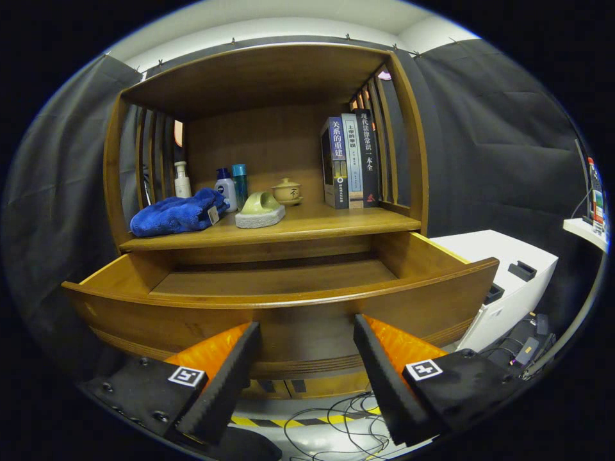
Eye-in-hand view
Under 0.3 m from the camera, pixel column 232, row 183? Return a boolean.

False

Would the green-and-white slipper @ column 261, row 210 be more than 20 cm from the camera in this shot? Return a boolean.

True

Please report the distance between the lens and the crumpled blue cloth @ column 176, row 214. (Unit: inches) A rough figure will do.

The depth is 13 in.

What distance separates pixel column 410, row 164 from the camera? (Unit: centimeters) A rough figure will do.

Looks like 30 cm.

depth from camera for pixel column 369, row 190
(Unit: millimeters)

It's roughly 463 mm from the lens.

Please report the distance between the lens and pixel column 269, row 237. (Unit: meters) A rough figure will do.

About 0.30 m.

